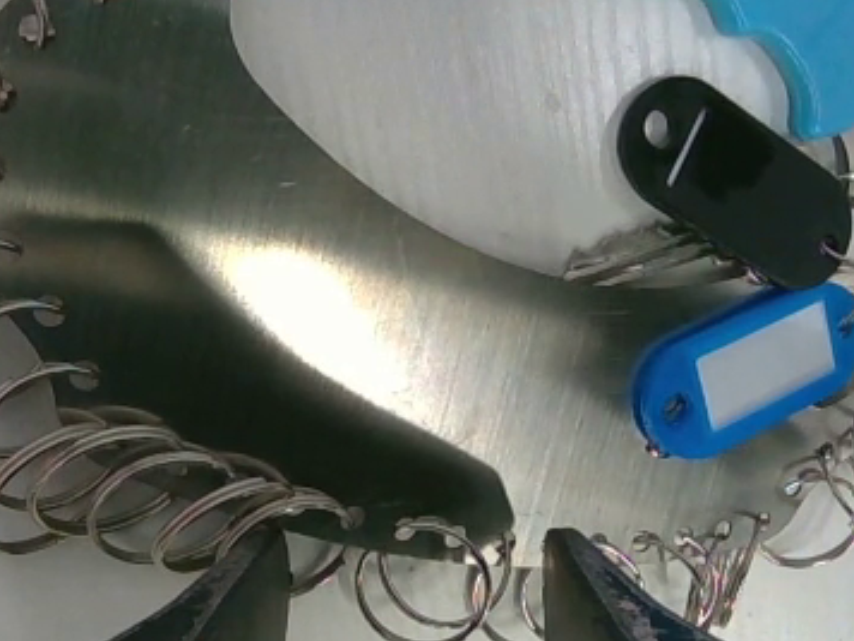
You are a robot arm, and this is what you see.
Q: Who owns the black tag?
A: The photo doesn't show who owns the black tag, so I can't tell.
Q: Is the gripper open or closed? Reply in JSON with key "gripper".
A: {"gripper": "open"}
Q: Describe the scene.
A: A shiny, curved metal plate lies on a pale surface, with many metal rings threaded along its edges. Black and blue plastic tags are on the right, and part of a light blue object shows in the top right corner. Two dark gripper fingers reach in from the bottom.
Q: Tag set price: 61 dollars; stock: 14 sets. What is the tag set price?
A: 61 dollars
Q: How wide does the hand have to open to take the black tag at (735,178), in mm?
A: Around 22 millimetres.
